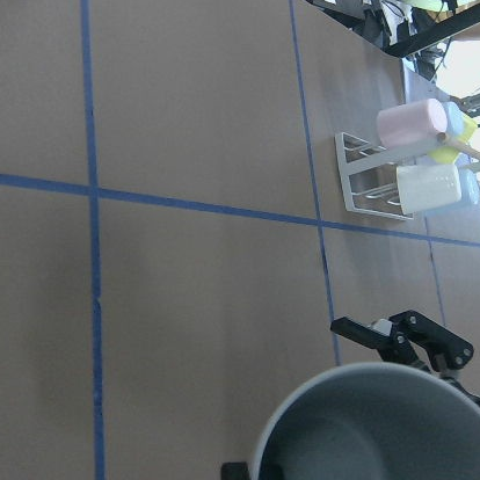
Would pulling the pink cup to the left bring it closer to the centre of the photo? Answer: Yes
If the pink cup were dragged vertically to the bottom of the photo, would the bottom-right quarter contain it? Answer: Yes
